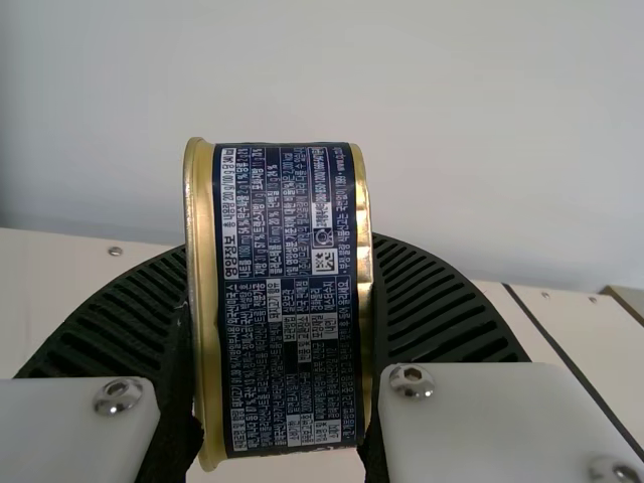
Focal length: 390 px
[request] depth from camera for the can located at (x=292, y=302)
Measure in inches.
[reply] approx. 3.9 in
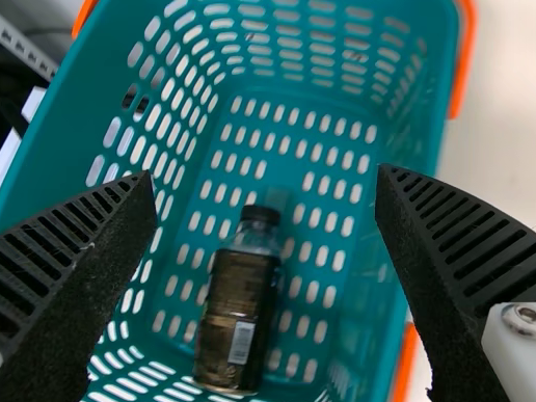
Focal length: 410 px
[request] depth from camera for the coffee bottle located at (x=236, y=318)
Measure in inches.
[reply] approx. 14.0 in
